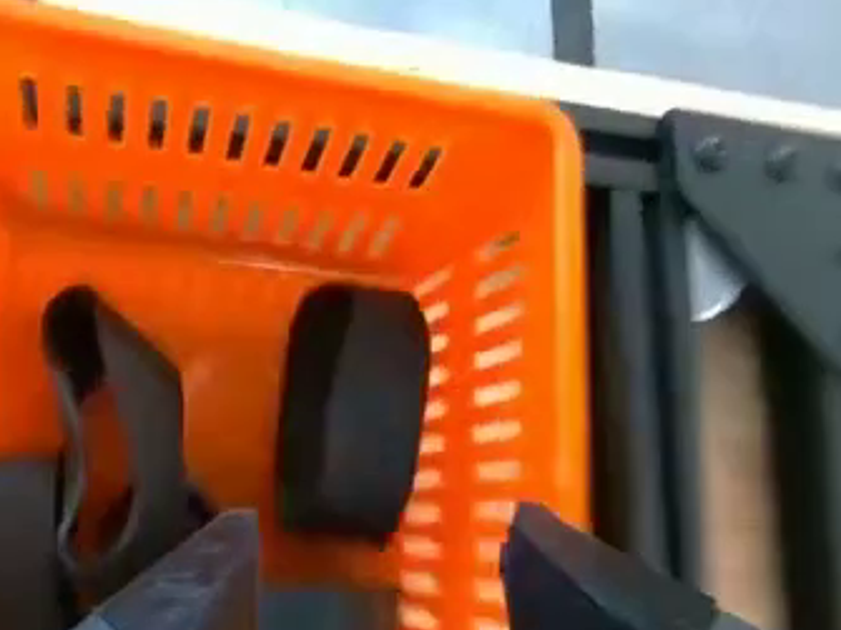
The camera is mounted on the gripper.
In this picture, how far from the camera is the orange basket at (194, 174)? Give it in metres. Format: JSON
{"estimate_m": 0.153}
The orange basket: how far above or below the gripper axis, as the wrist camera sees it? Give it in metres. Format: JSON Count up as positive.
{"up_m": 0.042}
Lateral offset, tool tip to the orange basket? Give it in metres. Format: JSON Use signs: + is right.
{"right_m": -0.033}
